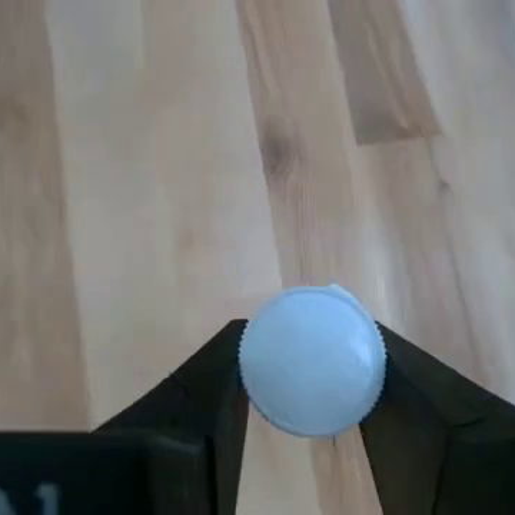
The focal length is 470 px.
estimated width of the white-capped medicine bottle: 29 mm
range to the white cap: 90 mm
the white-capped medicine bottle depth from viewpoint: 91 mm
